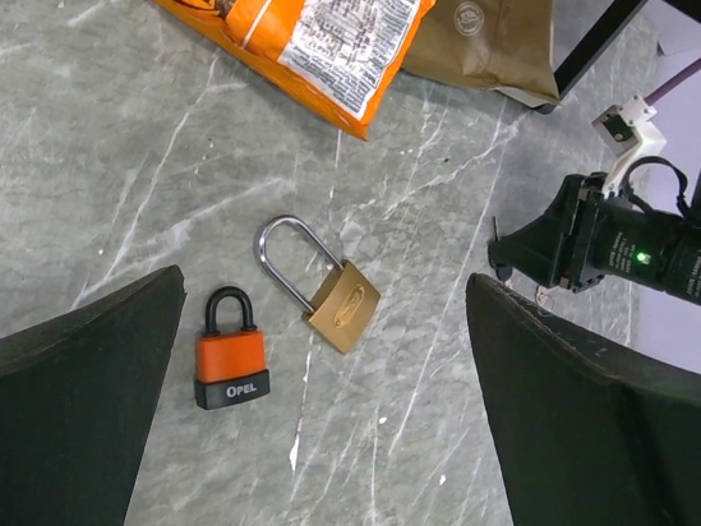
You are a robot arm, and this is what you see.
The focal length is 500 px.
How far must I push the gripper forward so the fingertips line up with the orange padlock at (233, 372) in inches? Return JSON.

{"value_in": 1.7}

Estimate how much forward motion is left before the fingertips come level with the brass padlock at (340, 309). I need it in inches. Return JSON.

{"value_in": 4.1}

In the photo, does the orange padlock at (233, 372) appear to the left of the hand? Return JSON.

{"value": true}

